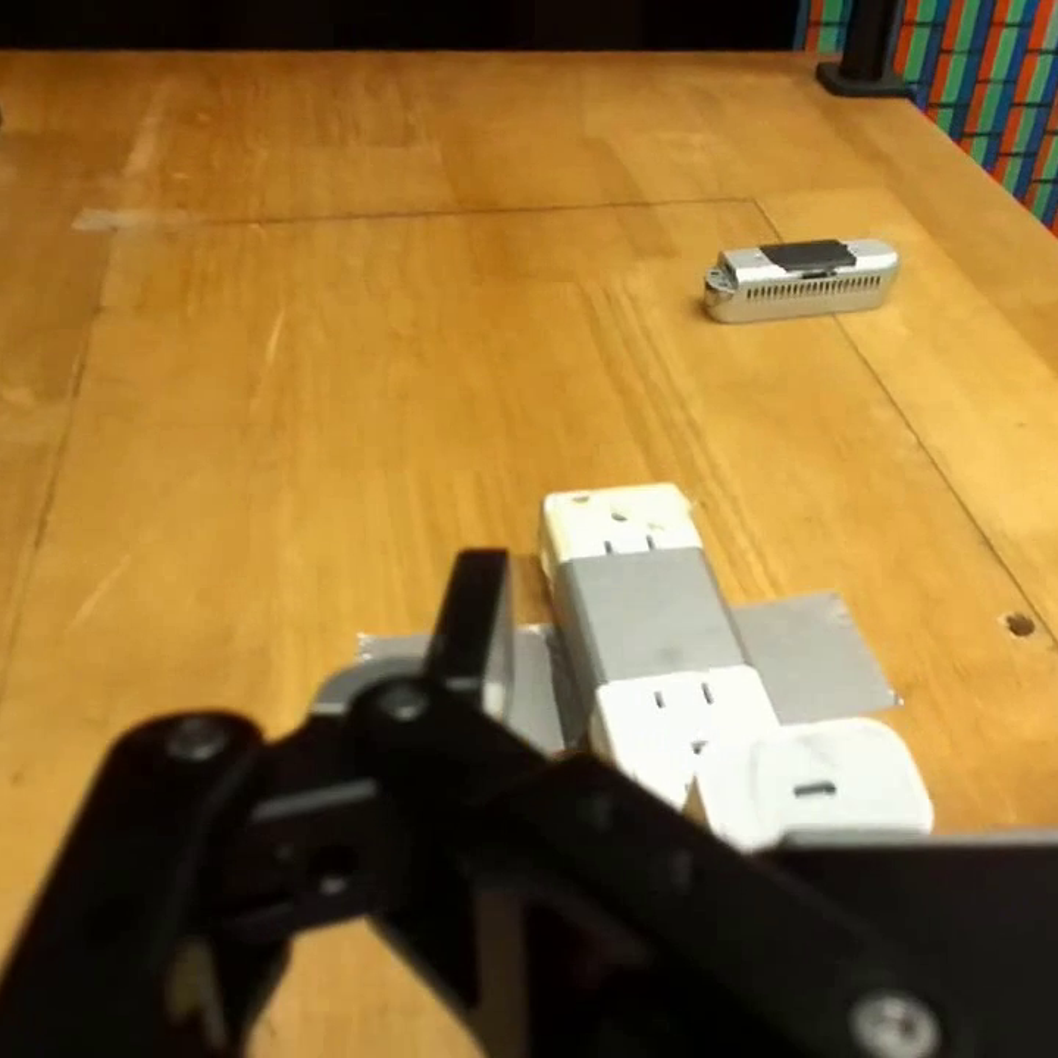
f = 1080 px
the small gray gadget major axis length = 8.7 cm
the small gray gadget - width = 3.0 cm
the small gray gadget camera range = 45.5 cm
